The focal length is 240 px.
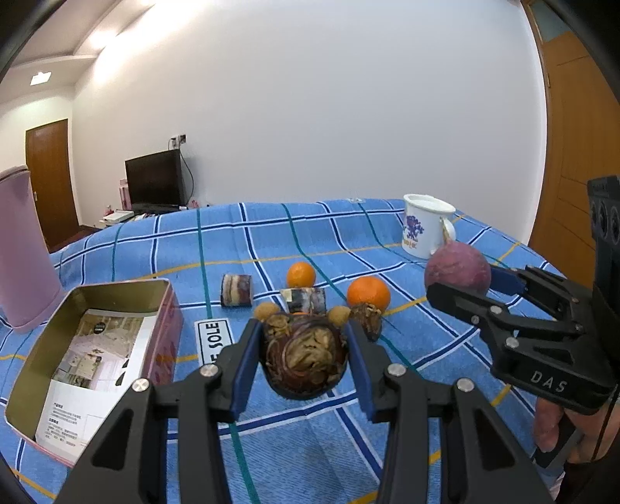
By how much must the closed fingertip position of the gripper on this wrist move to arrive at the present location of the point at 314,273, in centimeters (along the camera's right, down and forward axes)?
(1.3, -2.5, 15.8)

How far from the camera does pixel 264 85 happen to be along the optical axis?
1136mm

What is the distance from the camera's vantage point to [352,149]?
1.183 meters

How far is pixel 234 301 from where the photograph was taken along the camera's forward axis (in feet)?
0.805

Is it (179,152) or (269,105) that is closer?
(269,105)

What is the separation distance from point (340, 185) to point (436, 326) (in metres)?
1.200

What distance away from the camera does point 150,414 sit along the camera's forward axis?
2.04 inches

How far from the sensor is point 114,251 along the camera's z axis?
29.4 centimetres

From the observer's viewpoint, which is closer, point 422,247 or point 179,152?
point 422,247

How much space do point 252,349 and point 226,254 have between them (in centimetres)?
26.8

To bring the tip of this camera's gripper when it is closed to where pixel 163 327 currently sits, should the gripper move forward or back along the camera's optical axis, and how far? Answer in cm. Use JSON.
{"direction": "forward", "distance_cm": 3.9}

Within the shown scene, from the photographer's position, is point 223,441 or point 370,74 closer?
point 223,441

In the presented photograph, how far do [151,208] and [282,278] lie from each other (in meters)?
1.914

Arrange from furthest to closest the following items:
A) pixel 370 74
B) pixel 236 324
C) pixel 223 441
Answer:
pixel 370 74 → pixel 236 324 → pixel 223 441

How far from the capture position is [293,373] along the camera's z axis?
91mm

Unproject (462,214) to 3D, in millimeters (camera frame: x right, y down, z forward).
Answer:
(376, -121, 462)

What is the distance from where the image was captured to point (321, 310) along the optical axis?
0.219 meters

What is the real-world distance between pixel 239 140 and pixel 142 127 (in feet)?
3.739

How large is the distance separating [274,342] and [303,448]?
8.9cm

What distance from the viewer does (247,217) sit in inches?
15.28

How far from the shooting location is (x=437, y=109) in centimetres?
91.2

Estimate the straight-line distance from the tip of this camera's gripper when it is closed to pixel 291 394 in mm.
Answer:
44

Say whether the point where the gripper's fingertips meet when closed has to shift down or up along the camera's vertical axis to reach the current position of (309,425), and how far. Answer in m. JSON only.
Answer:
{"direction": "down", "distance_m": 0.076}

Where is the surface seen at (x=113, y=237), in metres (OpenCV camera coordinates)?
(-0.325, -0.048, 0.307)

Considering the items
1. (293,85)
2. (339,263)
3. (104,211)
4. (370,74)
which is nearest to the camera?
(339,263)

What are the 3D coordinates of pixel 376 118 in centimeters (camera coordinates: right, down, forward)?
(39.4, -79.5, 106.0)

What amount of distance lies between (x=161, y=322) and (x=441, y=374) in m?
0.248
